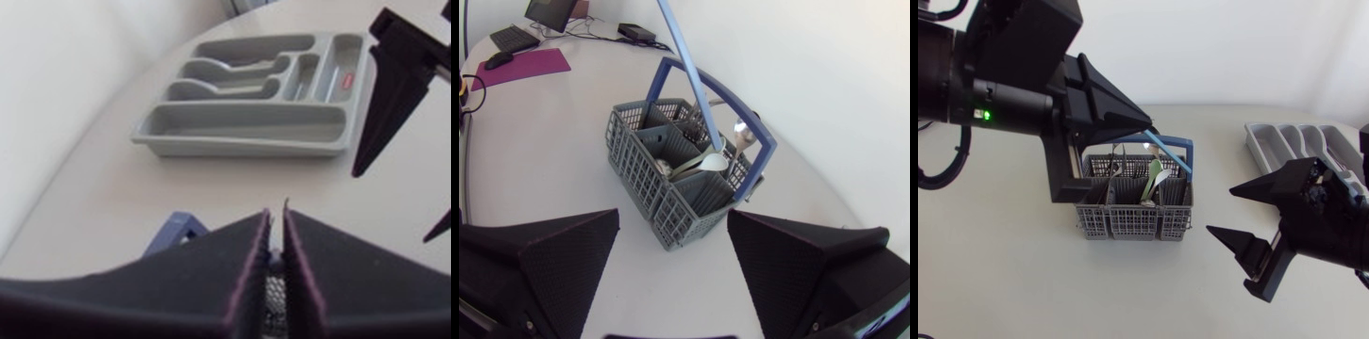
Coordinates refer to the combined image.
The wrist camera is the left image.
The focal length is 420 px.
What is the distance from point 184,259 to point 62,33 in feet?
2.943

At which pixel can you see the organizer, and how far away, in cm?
(253, 109), 65.5 cm

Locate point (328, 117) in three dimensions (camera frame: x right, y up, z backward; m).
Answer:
(0.150, 0.075, -0.604)

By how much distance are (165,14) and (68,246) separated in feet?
2.432

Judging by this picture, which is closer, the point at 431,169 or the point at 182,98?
the point at 431,169

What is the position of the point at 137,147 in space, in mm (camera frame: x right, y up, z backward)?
(-164, 39, -780)

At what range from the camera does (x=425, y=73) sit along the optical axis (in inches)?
9.02

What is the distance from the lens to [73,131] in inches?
34.82

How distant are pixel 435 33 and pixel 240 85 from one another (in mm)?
375

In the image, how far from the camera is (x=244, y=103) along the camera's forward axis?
65.4 cm

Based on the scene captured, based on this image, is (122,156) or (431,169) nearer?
(431,169)

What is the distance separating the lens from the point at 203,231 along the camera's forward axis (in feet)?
1.063

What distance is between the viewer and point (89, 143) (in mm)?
859

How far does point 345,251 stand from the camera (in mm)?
70

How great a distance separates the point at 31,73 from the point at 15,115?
9.0 centimetres

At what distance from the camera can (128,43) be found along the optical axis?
1020mm

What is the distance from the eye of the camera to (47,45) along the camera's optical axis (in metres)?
0.807

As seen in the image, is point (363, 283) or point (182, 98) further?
point (182, 98)
